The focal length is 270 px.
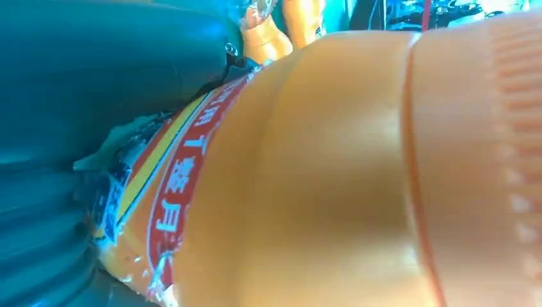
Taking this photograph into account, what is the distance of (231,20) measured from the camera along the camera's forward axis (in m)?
0.369

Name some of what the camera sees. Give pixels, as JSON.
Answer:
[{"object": "bottle", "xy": [333, 180]}]
